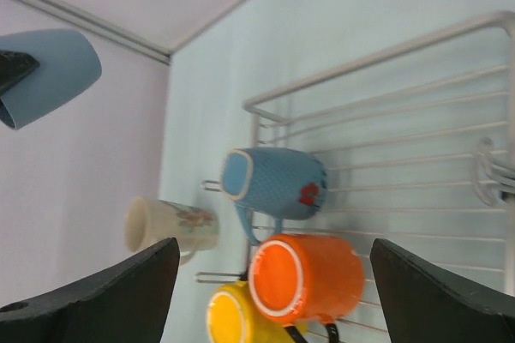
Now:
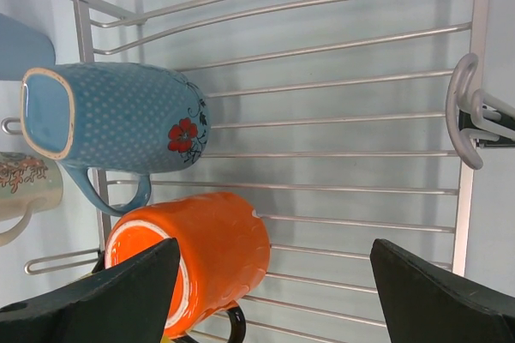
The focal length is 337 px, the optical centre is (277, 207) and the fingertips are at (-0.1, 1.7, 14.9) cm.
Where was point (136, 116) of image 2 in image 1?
[282, 178]
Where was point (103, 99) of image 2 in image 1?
[265, 166]
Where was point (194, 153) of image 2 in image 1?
[315, 206]
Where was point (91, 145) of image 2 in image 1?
[254, 192]
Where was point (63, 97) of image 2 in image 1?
[245, 164]
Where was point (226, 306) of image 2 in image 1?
[325, 319]
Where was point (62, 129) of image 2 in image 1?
[241, 182]
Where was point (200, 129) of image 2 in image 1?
[321, 191]
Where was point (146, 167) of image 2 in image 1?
[282, 213]
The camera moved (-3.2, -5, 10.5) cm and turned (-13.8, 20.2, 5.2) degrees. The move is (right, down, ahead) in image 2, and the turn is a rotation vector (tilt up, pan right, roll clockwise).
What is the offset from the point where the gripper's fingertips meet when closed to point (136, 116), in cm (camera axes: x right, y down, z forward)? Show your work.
Match in image 1: (282, 178)
Lens distortion: small
Corrected for the turn = (282, 178) rotated by (13.8, -20.2, -5.2) degrees = (148, 93)
Disparity in y = 93 - 116 = -23 px
Pixels from centre = 93 - 207 = -114 px
Depth = (focal length * move down - pixels from centre * move ahead) / disparity = (337 * (-5) - (-114) * 10.5) / (-23) = (-1685 - (-1197)) / (-23) = -488 / (-23) = 21.2 cm
Right of the camera ~ -9.0 cm
Down from the camera ~ -5.8 cm
Offset = (right, down, depth) - fingertips = (-9.0, -5.8, 21.2) - (-0.1, 1.7, 14.9) = (-8.9, -7.5, 6.3) cm
Between the fingers? no
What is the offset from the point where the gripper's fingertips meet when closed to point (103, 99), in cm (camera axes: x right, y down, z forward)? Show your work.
Match in image 1: (265, 166)
Lens distortion: small, but there's too little parallax to triangulate reliably
Estimated depth ~ 19.2 cm
Right of the camera ~ -10.1 cm
Down from the camera ~ -6.3 cm
Offset = (right, down, depth) - fingertips = (-10.1, -6.3, 19.2) - (-0.1, 1.7, 14.9) = (-10.0, -8.0, 4.3) cm
Between the fingers? no
